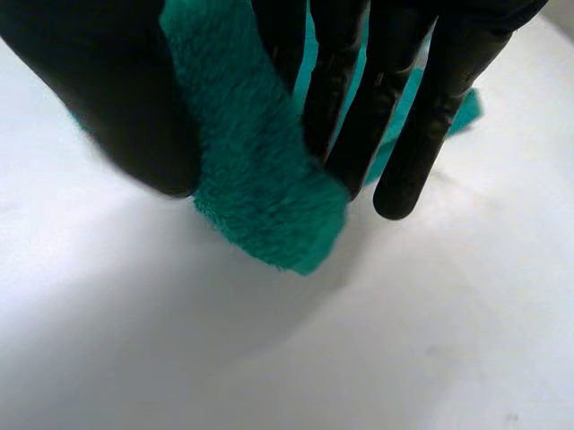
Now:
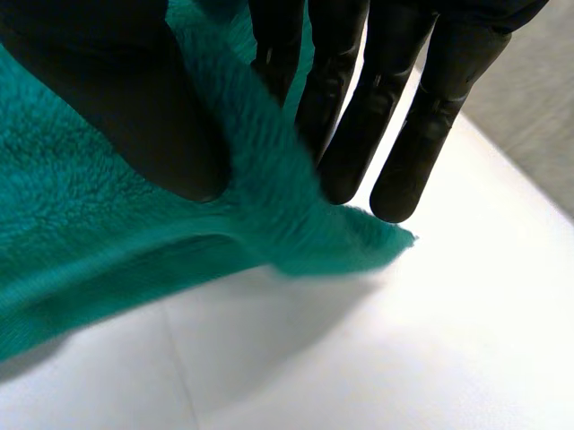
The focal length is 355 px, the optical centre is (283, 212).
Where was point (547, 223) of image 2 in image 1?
[550, 40]
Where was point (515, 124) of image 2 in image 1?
out of view
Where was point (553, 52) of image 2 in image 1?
out of view
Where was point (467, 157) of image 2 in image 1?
out of view
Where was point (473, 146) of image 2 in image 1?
out of view
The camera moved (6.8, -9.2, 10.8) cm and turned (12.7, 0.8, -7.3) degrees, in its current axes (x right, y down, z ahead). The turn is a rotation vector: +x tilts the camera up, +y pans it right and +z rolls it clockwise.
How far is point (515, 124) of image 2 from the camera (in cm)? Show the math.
In image 1: out of view, so can't triangulate
Depth ~ 52.0 cm
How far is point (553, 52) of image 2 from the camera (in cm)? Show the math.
In image 1: out of view, so can't triangulate
Depth ~ 47.6 cm
